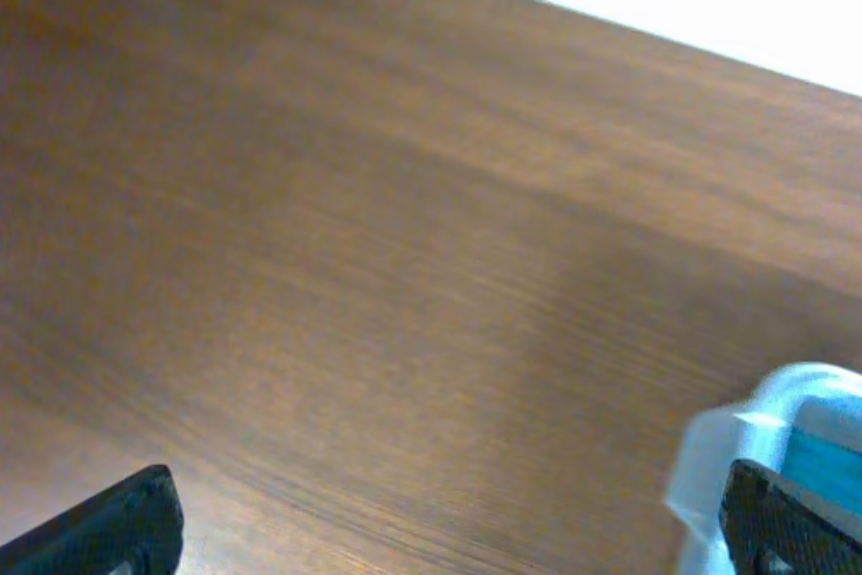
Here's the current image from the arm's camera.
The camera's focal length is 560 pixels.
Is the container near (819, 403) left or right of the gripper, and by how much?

right by 6.4 inches

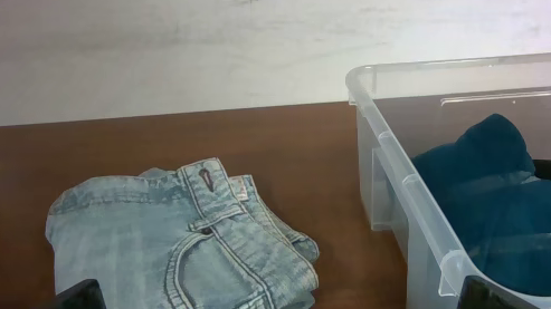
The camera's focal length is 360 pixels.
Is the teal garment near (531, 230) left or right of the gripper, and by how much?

right by 6.8 inches

